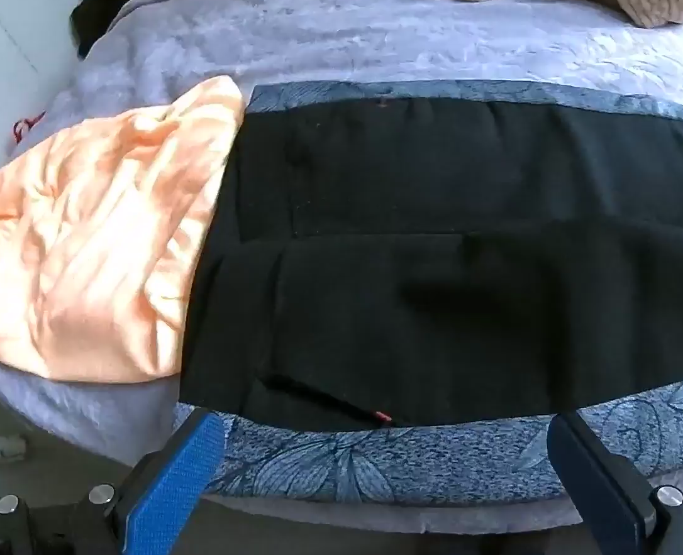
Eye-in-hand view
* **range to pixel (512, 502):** 0.161 m
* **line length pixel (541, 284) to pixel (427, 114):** 0.174 m
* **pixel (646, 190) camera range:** 0.214 m
